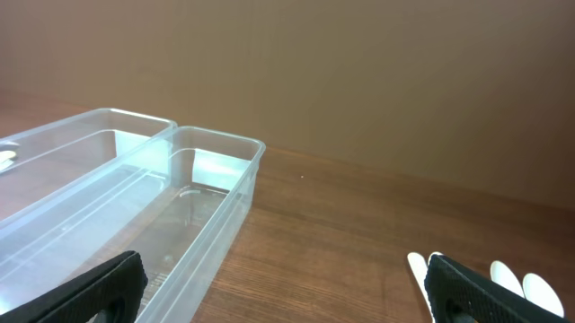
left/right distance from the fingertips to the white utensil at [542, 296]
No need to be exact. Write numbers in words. Right thirty centimetres.
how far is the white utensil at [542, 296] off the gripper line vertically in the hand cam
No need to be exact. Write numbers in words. Down twenty-one centimetres.
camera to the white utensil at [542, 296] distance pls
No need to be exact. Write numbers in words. Thirty-three centimetres.
